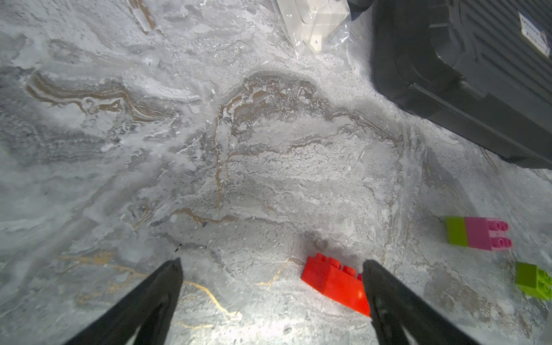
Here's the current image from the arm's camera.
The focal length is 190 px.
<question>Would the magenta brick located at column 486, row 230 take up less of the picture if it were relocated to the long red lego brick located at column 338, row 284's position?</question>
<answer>No</answer>
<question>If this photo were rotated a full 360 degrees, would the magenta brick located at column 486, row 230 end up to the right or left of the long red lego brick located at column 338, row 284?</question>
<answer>Right</answer>
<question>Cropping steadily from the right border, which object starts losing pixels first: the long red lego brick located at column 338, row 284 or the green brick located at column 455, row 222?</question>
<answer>The green brick</answer>
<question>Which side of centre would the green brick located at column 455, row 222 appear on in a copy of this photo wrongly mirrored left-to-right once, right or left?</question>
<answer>Left</answer>
